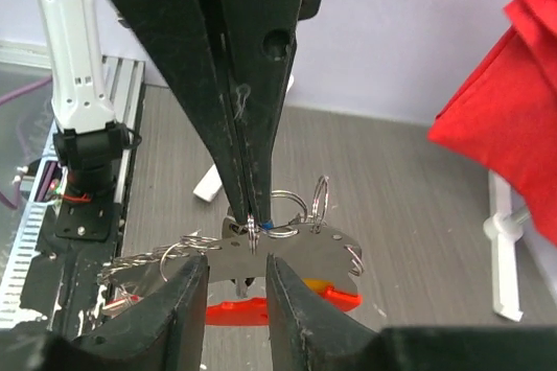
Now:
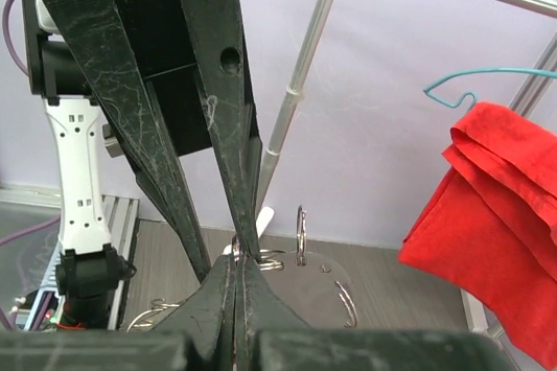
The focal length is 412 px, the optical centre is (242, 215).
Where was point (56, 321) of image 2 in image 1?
[61, 192]
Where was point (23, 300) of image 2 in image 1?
[25, 169]
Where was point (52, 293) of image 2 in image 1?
[55, 162]
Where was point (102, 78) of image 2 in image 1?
moved
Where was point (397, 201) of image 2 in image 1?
[435, 70]
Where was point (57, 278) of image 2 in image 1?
[57, 150]
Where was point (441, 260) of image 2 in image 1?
[476, 140]
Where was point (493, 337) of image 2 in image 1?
[516, 222]
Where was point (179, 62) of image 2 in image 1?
moved
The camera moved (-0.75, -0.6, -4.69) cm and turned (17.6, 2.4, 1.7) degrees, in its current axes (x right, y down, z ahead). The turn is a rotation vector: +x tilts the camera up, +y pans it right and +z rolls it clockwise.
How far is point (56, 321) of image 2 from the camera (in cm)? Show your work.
In image 1: (61, 192)
Lens distortion: small
Without the rotation = (61, 192) rotated by (-17.6, -2.4, -1.7) degrees = (35, 328)
Parallax in x = 35 - 56 = -21 px
Pixels from centre = 35 - 242 = -207 px
Depth = (focal length · move right - pixels from centre · move ahead) / parallax = (412 · (-0.75) - (-207) · (-4.69)) / (-21) = (-309 - 970.83) / (-21) = -1279.83 / (-21) = 60.9 cm
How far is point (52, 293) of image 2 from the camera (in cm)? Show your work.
In image 1: (55, 162)
Lens distortion: small
Without the rotation = (55, 162) rotated by (-17.6, -2.4, -1.7) degrees = (32, 296)
Parallax in x = 32 - 52 = -20 px
Pixels from centre = 32 - 242 = -210 px
Depth = (focal length · move right - pixels from centre · move ahead) / parallax = (412 · (-0.75) - (-210) · (-4.69)) / (-20) = (-309 - 984.9) / (-20) = -1293.9 / (-20) = 64.7 cm
